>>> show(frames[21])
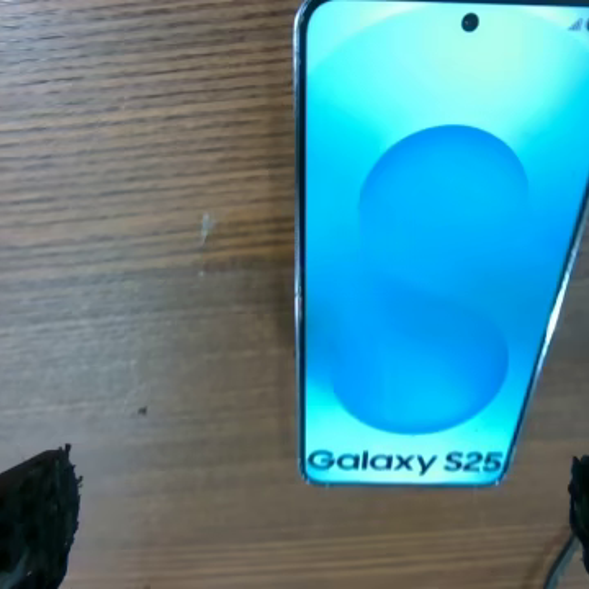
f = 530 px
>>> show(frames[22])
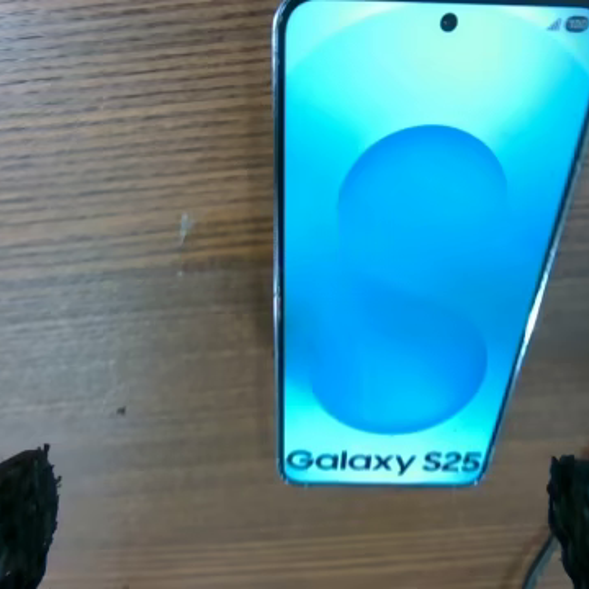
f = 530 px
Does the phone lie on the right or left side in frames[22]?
right
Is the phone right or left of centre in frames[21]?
right
